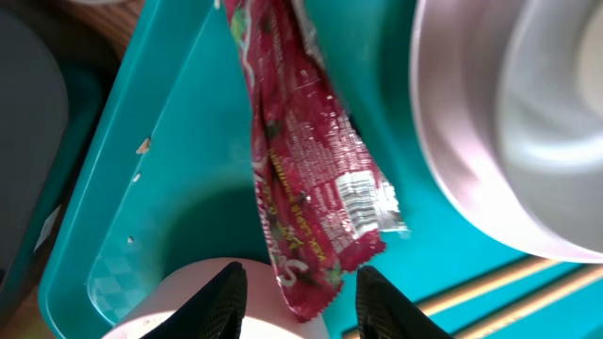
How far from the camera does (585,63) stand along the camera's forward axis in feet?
0.379

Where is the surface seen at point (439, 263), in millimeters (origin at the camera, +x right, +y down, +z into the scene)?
(73, 50, 163)

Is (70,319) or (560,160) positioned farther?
(70,319)

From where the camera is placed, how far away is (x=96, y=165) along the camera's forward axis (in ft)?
0.424

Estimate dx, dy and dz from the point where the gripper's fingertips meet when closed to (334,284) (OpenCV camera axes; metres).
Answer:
(0.014, 0.014, 0.032)

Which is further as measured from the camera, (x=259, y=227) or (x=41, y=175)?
(x=259, y=227)

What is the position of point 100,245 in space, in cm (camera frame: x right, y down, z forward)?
(-10.8, 4.0, 16.2)

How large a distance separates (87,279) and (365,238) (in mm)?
158

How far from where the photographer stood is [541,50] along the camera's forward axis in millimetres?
114

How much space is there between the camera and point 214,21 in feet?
0.391

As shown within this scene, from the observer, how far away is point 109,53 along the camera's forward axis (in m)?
0.122

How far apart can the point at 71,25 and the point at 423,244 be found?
183 millimetres

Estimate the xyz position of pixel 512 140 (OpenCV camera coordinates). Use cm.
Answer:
(8.7, -1.2, 12.7)

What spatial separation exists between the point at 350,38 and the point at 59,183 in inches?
5.17

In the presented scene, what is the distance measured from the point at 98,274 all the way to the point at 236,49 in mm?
148

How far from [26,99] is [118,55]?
0.125 ft

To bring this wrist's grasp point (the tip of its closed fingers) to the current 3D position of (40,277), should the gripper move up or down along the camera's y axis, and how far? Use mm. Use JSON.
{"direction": "down", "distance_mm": 25}

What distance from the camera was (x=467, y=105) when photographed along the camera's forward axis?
0.120 metres

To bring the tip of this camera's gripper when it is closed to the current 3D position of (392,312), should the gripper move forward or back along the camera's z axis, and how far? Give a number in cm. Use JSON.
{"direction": "back", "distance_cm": 3.1}

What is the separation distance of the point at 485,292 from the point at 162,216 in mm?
180

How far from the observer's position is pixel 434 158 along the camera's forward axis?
0.395 ft

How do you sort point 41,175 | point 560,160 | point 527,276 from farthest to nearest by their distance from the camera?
point 527,276 > point 560,160 > point 41,175

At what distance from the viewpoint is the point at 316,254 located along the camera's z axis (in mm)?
125

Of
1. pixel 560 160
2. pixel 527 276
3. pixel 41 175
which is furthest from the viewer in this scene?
pixel 527 276

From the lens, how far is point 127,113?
124 mm

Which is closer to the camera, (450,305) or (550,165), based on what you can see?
(550,165)

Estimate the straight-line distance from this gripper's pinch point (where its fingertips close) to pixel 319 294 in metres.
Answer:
0.035
